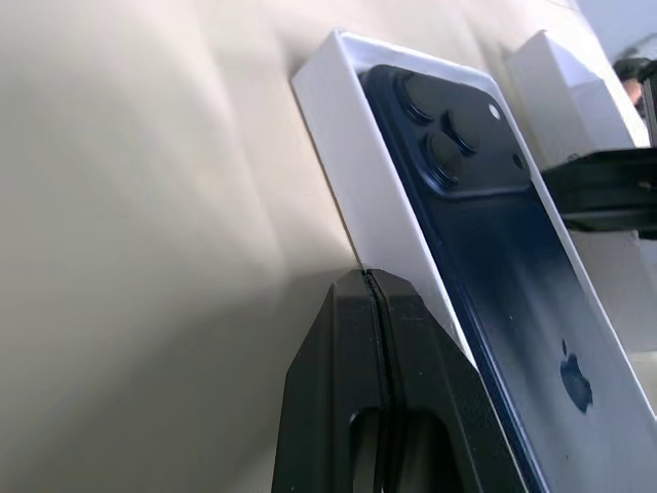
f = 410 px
What's the camera depth reading for the white box at <349, 168>? In inches, please.
4.1
What's the camera depth reading for the point at <142, 232>? In inches, please.
3.1
What's the camera depth reading for the phone at <513, 257>? In inches, please.
4.7
What's the camera depth reading for the point at <394, 447>? In inches, please.
2.4
What's the camera depth reading for the point at <215, 60>? In inches, please.
4.1
What's the camera depth reading for the point at <447, 232>? In inches, please.
4.0
